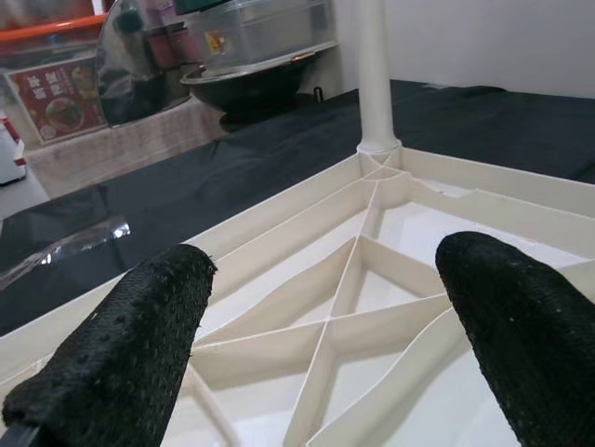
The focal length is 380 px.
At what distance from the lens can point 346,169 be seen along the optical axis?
16.02 inches

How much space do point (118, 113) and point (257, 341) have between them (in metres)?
0.978

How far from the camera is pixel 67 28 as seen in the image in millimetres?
903

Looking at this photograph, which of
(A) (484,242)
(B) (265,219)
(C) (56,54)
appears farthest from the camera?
(C) (56,54)

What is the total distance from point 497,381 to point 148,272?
0.252 feet

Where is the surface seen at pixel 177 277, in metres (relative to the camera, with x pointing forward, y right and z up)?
(0.081, -0.027, -0.012)

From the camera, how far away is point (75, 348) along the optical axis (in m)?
0.059

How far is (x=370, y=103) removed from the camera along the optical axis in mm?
411

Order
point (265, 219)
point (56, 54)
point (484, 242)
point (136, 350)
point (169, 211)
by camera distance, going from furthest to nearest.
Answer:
point (56, 54), point (169, 211), point (265, 219), point (484, 242), point (136, 350)

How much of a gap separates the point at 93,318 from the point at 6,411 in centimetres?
1.7

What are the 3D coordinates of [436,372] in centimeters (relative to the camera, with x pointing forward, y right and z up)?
(20.9, 7.3, -8.3)

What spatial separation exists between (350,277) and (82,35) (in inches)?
39.39

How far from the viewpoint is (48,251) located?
0.462 metres

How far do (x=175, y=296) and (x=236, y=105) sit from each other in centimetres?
87.0

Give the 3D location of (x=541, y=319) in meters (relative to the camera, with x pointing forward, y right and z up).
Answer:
(0.066, 0.042, -0.017)

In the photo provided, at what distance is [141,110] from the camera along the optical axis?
3.390ft

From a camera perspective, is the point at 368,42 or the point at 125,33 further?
the point at 125,33

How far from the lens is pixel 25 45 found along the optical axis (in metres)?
0.884

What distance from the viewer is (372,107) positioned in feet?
1.350

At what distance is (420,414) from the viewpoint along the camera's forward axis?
19.0cm

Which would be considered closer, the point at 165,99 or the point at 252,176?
the point at 252,176

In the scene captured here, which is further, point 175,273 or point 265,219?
point 265,219

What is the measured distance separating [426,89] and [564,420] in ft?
2.515
